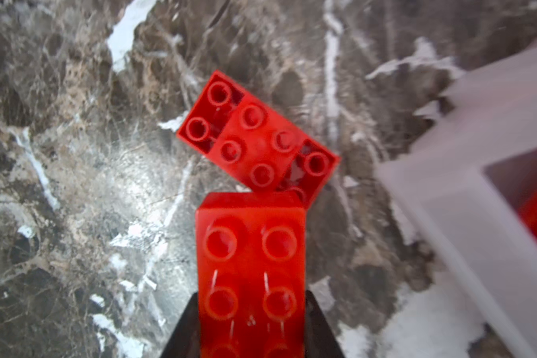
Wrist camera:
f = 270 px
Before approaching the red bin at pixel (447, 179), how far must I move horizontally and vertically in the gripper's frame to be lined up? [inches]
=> 2.5 right and 1.7 up
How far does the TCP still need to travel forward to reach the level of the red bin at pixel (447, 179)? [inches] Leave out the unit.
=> 0.5
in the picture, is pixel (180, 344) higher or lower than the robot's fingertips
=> lower
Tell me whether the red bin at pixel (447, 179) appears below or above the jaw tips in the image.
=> above
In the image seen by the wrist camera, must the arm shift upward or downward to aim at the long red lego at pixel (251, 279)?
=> up
